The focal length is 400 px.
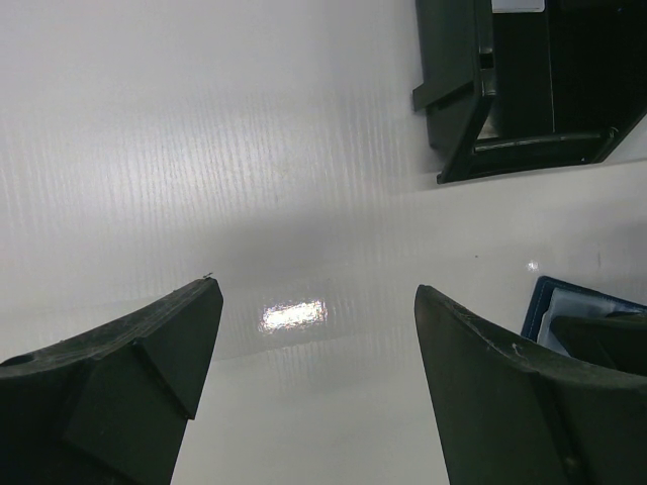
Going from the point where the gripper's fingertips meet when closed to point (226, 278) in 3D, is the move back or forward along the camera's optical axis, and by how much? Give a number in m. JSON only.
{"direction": "forward", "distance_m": 0.100}

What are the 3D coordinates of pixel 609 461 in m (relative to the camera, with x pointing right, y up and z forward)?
(0.036, -0.027, 0.050)

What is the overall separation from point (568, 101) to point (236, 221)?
0.238 meters

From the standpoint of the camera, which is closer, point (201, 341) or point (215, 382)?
point (201, 341)

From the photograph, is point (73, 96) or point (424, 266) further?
point (424, 266)

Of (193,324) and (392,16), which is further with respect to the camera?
(392,16)

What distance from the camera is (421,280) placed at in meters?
0.277

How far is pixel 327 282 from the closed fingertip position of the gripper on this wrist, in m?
0.114

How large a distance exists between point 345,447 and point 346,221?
6.23 inches

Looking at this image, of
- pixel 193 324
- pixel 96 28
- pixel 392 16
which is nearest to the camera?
pixel 193 324

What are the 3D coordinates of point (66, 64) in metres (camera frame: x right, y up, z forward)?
(-0.148, 0.103, 0.221)

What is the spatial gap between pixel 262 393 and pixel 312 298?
0.234ft

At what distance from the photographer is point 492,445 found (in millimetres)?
77

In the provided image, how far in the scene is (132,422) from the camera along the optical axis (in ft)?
0.281

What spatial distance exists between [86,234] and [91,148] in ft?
0.167

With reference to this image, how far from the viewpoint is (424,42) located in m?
0.252

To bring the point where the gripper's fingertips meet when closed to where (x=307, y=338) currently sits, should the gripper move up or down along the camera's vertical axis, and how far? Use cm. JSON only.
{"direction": "down", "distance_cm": 4.6}

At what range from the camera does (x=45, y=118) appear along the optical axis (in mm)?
222

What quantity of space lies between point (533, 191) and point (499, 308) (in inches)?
3.53

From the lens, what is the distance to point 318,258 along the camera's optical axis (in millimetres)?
261

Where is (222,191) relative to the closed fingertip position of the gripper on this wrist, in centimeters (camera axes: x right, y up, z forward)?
(-6.0, 5.0, 9.5)

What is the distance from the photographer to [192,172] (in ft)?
0.788

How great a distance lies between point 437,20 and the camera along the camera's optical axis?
8.93 inches

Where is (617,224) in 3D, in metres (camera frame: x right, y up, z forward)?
(0.227, 0.017, 0.307)

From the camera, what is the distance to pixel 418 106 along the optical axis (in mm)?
257

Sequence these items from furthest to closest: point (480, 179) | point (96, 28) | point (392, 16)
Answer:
point (480, 179) > point (392, 16) > point (96, 28)
